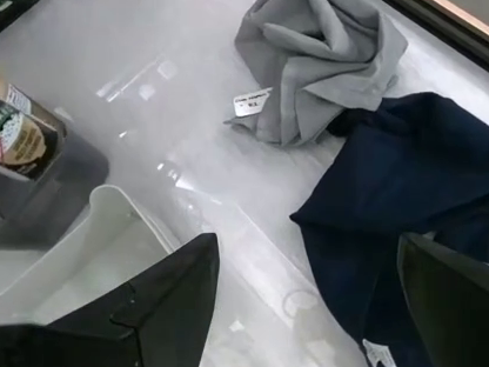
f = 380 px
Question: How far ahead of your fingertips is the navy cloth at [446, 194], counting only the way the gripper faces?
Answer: 17.5 centimetres

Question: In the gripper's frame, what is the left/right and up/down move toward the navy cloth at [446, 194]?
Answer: right: 12.0 centimetres, down: 5.5 centimetres

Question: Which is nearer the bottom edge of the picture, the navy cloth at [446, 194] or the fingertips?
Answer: the fingertips

